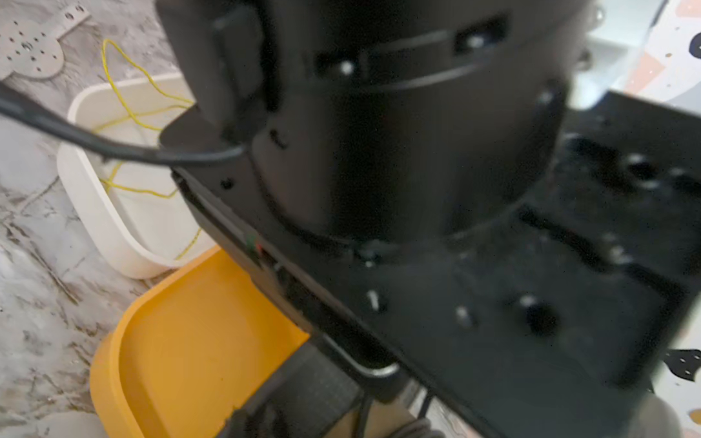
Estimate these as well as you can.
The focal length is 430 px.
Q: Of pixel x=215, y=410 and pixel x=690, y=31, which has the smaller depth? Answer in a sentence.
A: Depth-wise, of pixel x=215, y=410 and pixel x=690, y=31, the nearer is pixel x=215, y=410.
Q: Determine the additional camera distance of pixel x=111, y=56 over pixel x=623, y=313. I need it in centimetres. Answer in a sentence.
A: Measured from the camera, pixel x=111, y=56 sits behind pixel x=623, y=313 by 35.4 centimeters.
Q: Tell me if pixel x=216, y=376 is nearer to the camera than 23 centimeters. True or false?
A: false
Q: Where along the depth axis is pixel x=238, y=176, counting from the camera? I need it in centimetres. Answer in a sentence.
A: The scene depth at pixel x=238, y=176 is 9.2 centimeters.
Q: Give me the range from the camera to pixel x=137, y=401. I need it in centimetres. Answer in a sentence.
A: From the lens, pixel x=137, y=401 is about 32.0 centimeters away.
